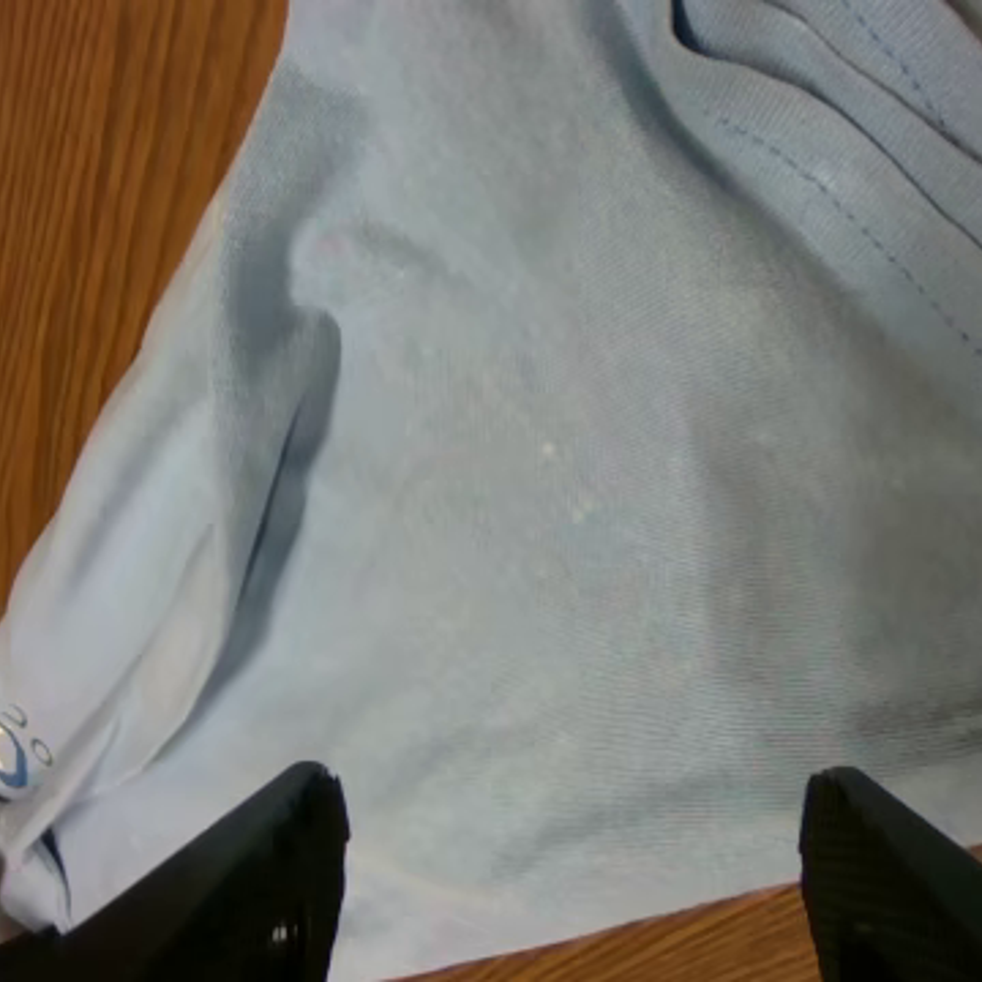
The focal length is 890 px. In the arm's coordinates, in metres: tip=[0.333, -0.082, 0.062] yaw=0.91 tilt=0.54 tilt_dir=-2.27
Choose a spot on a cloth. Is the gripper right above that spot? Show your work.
Cloth: at (721, 435)
Going straight down, the gripper lands at: (789, 549)
Error right in the picture ≈ -0.014 m
Error up in the picture ≈ 0.017 m
Picture right, in the arm's axes = (cos(yaw), sin(yaw)) = (cos(0.91), sin(0.91)) = (0.614, 0.790)
Picture up, in the arm's axes = (-sin(yaw), cos(yaw)) = (-0.790, 0.614)
Move = error right × picture right + error up × picture up = -0.014 × (0.614, 0.790) + 0.017 × (-0.790, 0.614) = (-0.022, -0.001) m
New position = tip + move = (0.333, -0.082) + (-0.022, -0.001) = (0.311, -0.083) m
Length of the move = √((-0.022)² + (-0.001)²) = 0.022 m
Lined up (within 0.02 m)? 0.022 ≥ 0.02, so no
